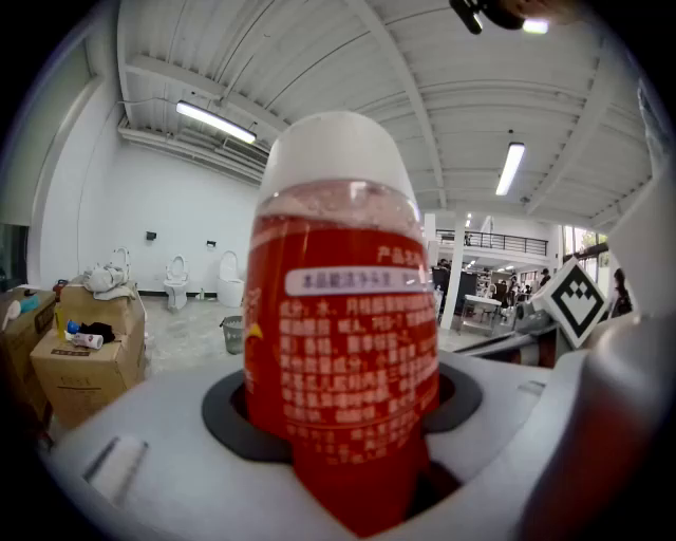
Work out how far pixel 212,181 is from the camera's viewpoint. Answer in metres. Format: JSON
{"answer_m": 2.294}

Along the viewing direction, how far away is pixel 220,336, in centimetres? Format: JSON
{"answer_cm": 146.9}

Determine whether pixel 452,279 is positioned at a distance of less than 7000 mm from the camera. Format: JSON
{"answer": true}

